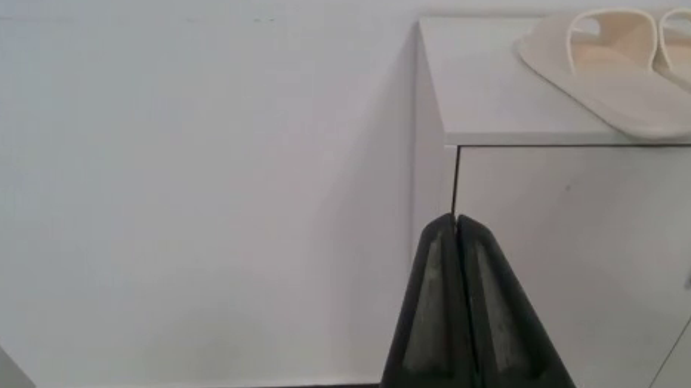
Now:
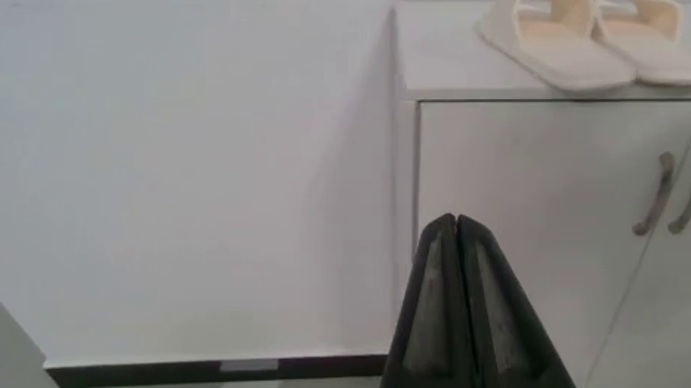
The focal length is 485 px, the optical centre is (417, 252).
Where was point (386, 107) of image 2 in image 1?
[405, 130]
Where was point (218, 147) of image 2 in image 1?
[219, 171]
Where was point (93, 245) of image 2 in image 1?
[84, 271]
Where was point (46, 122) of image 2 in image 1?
[31, 143]
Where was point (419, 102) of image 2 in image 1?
[460, 147]
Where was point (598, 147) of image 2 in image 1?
[662, 196]
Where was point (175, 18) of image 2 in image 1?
[173, 32]
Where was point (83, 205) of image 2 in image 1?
[73, 230]
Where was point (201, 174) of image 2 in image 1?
[201, 199]
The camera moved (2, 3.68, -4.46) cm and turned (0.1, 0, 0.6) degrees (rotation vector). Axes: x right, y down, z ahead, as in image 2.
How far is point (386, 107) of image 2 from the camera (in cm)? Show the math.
In image 1: (405, 130)
Lens distortion: small
Corrected for the turn = (405, 130) rotated by (-0.1, 0, -0.6) degrees = (404, 131)
Shift in y = 131 - 107 = 24 px
Pixels from centre = 131 - 252 = -121 px
Depth = (focal length * move down - pixels from centre * move ahead) / shift = (485 * 3.68 - (-121) * (-4.46)) / 24 = (1784.8 - 539.66) / 24 = 1245.14 / 24 = 51.9 cm
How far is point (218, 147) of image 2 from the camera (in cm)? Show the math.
In image 1: (219, 171)
Lens distortion: small
Corrected for the turn = (219, 171) rotated by (-0.1, 0, -0.6) degrees = (218, 174)
Shift in y = 174 - 147 = 27 px
Pixels from centre = 174 - 252 = -78 px
Depth = (focal length * move down - pixels from centre * move ahead) / shift = (485 * 3.68 - (-78) * (-4.46)) / 27 = (1784.8 - 347.88) / 27 = 1436.92 / 27 = 53.2 cm
